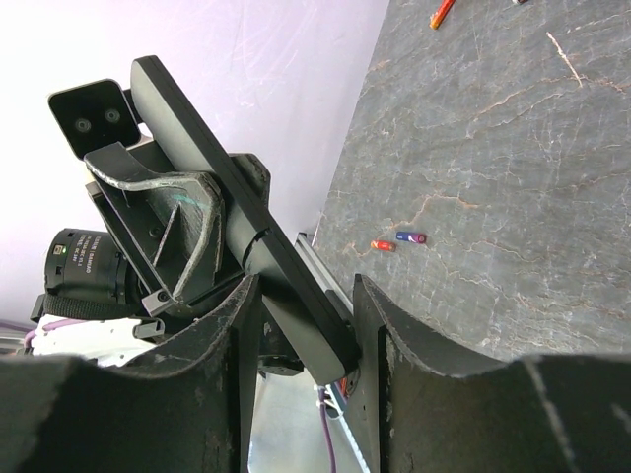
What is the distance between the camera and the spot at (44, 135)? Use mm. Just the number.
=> 579
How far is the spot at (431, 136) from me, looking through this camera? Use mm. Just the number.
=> 431
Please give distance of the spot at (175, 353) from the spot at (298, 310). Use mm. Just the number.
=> 64
